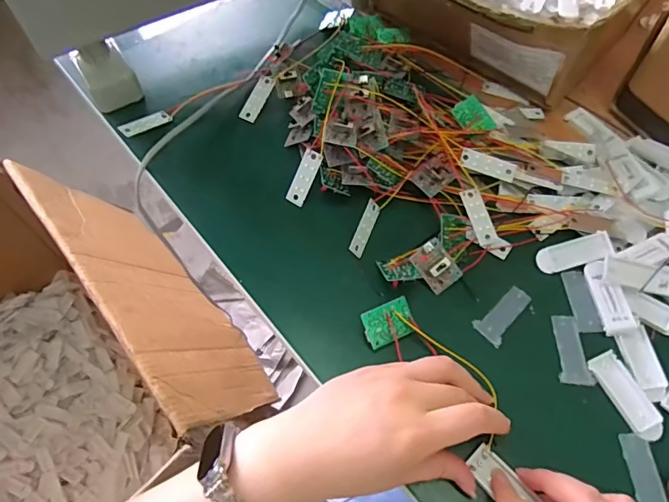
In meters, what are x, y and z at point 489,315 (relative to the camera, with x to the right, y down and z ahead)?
(0.113, 0.047, 0.343)

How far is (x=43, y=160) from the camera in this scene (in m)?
1.32

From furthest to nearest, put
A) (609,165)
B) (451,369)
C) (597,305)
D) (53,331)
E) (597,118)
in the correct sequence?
(53,331) → (597,118) → (609,165) → (597,305) → (451,369)

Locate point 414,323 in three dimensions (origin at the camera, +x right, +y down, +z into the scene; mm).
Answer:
(56, 51, 331)

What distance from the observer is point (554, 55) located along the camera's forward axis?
0.39m

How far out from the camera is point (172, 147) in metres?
0.42

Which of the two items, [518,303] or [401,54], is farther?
[401,54]

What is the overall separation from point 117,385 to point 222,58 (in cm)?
70.3

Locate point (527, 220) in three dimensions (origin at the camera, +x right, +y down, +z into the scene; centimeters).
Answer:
(15.3, -2.4, 37.3)

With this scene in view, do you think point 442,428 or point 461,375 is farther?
point 461,375

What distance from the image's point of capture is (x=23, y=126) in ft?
4.52

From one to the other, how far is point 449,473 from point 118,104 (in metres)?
0.41

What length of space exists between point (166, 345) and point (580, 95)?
56.1cm

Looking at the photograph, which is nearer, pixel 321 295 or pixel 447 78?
pixel 321 295

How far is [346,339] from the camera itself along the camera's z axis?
1.095ft

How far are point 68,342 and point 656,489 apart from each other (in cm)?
94.8

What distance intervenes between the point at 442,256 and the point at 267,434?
6.77 inches

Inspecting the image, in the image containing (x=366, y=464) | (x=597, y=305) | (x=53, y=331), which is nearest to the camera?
(x=366, y=464)

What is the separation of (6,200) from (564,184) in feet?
2.70

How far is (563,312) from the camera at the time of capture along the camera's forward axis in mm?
344

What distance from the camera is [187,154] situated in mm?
418

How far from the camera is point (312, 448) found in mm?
264

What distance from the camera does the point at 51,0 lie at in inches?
15.93
